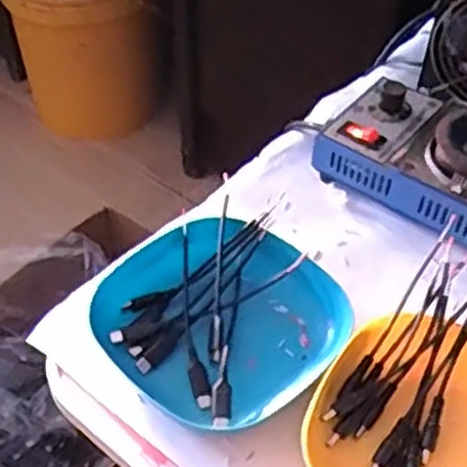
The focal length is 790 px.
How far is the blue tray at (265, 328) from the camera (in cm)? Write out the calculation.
Opposite edges: (136, 247), (289, 402)
True span ≈ 13.5 cm
Span in the image = √((289 - 136)² + (402 - 247)²) = 218 px
Distance = focal length × true span / span in the image = 790 × 13.5 / 218 = 48.9 cm
